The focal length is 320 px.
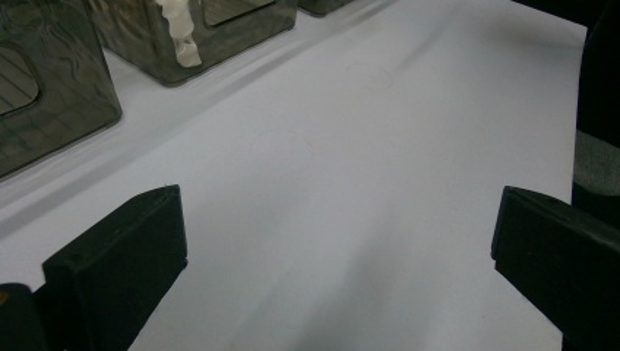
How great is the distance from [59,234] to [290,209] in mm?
109

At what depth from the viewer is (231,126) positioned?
0.208m

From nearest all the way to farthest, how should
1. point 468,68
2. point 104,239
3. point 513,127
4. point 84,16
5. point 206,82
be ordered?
point 104,239 → point 84,16 → point 206,82 → point 513,127 → point 468,68

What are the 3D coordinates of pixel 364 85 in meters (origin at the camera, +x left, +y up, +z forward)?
(-0.045, 0.075, 0.264)

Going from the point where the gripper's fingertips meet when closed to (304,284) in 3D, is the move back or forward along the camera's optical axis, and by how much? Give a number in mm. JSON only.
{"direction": "forward", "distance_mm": 37}

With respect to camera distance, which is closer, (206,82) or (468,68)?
(206,82)

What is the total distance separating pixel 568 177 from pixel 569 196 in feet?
0.068

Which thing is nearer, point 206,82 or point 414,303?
point 414,303

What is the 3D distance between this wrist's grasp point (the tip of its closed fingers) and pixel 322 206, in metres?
0.068

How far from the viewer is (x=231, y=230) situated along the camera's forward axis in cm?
16.1

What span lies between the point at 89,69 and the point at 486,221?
0.238 metres

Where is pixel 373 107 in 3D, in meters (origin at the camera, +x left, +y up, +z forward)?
(-0.049, 0.053, 0.247)

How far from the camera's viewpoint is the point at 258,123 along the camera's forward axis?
214mm

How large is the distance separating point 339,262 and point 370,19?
288 millimetres

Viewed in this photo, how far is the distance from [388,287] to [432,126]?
139mm

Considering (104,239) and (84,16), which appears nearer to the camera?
(104,239)

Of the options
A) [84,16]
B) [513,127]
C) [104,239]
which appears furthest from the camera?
[513,127]

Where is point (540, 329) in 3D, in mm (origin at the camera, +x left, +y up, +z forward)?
(-114, -76, 156)

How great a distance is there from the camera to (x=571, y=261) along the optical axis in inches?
2.62

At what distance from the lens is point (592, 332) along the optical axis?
6.3cm

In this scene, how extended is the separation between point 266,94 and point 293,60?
5.3cm

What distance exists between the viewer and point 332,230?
0.562ft

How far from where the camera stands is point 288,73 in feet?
0.838

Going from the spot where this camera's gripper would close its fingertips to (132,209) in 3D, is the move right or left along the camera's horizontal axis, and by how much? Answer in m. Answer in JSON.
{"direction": "left", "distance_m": 0.049}

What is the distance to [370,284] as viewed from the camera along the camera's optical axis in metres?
0.156

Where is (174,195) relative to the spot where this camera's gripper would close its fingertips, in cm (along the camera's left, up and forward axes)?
(4.3, 0.3, -3.5)

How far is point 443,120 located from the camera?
0.251 metres
